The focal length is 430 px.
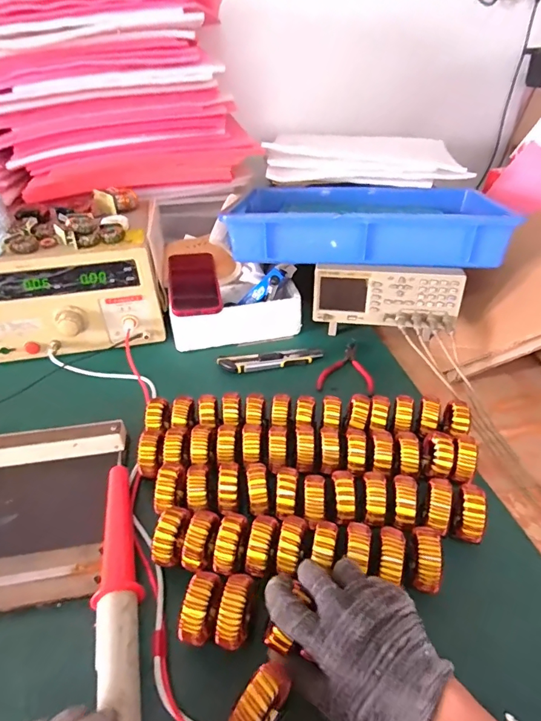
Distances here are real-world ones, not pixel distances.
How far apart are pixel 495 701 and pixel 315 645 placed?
0.515 feet

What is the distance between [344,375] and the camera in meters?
0.632

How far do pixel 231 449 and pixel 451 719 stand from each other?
0.931ft

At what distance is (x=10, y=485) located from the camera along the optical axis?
484mm

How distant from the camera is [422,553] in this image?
1.204 ft

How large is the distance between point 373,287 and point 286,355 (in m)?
0.162

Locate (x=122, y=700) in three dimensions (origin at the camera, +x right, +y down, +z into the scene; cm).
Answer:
(-10.4, 23.9, 30.2)

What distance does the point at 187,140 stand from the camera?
2.665 feet

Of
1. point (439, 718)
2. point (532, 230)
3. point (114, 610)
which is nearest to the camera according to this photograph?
point (439, 718)

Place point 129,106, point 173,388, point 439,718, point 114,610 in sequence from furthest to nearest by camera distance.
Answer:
point 129,106 > point 173,388 > point 114,610 > point 439,718

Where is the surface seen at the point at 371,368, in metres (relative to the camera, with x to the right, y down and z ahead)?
(0.150, 0.012, 0.642)

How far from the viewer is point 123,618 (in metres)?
0.345

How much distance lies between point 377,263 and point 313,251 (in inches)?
3.72

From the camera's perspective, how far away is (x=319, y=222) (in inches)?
23.97

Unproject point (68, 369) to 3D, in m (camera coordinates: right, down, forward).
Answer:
(-0.298, 0.014, 0.634)

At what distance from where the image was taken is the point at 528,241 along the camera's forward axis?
67.2cm

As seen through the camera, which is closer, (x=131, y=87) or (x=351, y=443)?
(x=351, y=443)

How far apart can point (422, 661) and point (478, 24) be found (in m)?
1.272

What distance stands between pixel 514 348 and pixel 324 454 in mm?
308

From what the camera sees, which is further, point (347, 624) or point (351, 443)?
point (351, 443)

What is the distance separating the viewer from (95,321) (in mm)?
657

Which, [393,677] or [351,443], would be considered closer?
[393,677]

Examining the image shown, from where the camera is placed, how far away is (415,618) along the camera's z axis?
30.6cm
